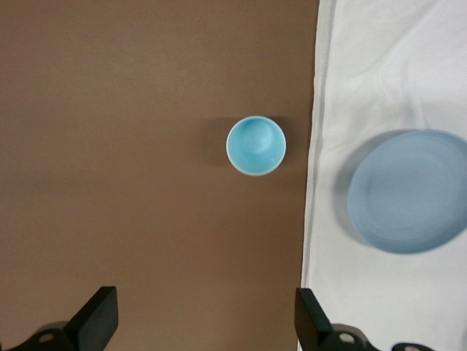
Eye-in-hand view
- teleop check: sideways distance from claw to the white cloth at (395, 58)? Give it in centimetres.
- About 24.4cm to the right.
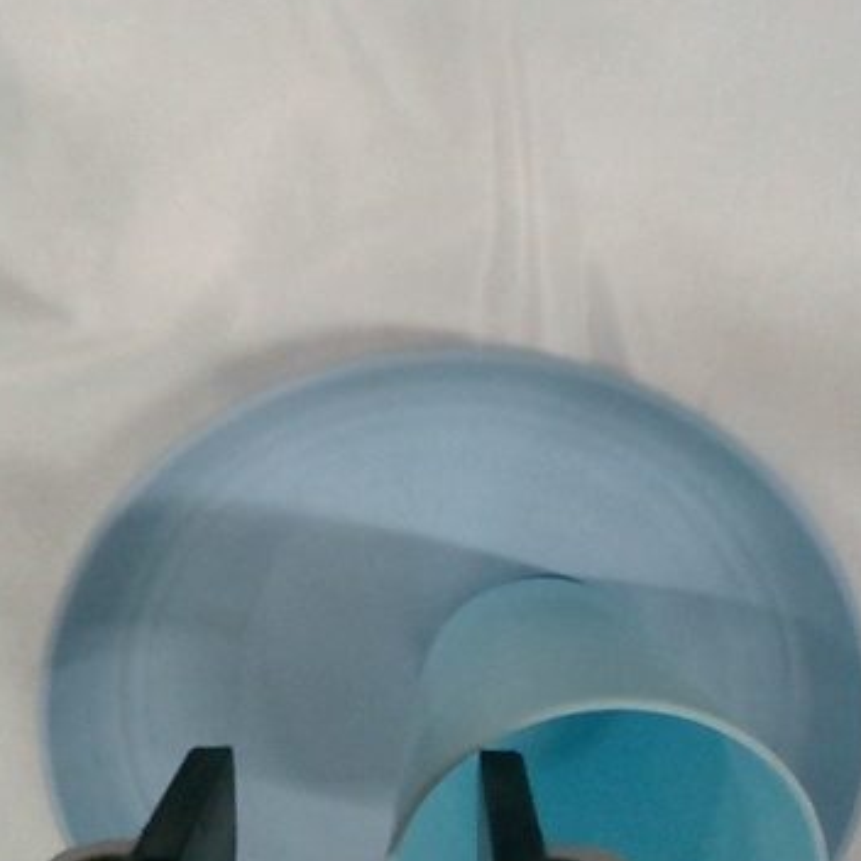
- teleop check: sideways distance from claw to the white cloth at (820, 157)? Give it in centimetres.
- About 10.0cm to the right.
